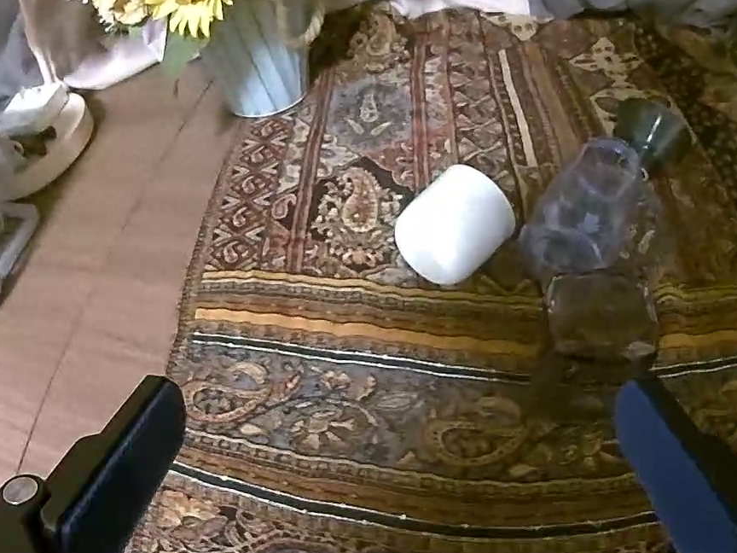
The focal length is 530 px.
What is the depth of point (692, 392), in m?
0.304
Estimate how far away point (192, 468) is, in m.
0.295
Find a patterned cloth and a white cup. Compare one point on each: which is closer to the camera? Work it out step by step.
Patterned cloth: at (394, 485), depth ≈ 28.6 cm
White cup: at (460, 218), depth ≈ 35.0 cm
Compare the depths: 28.6 < 35.0
Closer: patterned cloth
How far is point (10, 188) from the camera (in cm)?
47.3
